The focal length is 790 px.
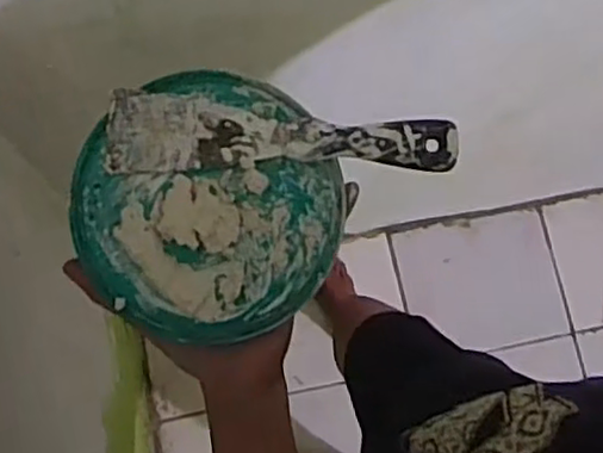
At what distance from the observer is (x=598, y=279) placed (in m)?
1.548

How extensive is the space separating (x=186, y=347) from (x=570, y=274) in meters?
1.219

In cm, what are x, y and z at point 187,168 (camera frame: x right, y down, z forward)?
(-6.7, -3.4, 46.3)

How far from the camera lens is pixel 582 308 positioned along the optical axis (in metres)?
1.530

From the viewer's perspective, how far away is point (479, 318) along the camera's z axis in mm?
1494

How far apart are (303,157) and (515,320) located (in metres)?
1.139

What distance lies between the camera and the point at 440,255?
150.8 centimetres

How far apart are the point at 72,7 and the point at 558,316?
1255mm

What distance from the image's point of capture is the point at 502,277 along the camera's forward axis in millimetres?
1520

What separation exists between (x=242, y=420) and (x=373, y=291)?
103.3 cm

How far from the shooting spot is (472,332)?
4.887 feet

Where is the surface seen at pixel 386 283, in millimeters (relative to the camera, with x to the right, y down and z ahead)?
(161, 107, 1503)

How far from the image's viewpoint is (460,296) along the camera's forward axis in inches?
59.12

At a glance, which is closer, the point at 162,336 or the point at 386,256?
the point at 162,336

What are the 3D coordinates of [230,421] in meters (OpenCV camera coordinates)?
(-0.043, 0.119, 0.483)

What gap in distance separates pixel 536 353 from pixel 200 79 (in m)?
1.179

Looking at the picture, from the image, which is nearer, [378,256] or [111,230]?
[111,230]

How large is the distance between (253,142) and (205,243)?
0.218ft

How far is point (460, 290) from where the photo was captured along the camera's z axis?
4.933ft

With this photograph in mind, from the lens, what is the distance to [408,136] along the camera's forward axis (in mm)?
458
